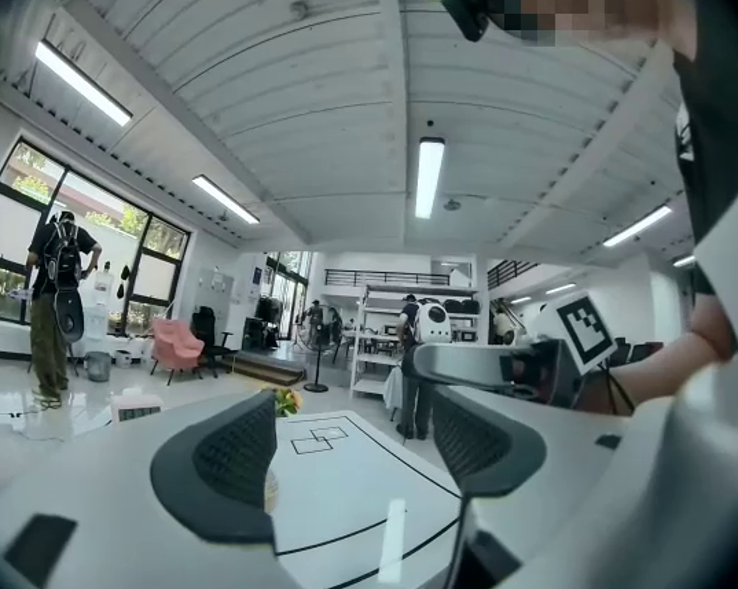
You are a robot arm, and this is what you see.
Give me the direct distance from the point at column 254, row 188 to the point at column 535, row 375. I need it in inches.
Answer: ~124.7 inches
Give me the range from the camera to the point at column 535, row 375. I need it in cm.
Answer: ~13.7 centimeters
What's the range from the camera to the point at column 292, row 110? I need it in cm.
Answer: ~138.7 centimeters
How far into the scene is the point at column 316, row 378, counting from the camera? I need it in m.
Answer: ~3.263 meters
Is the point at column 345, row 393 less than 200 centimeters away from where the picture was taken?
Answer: no
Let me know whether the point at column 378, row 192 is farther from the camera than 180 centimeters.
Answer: yes
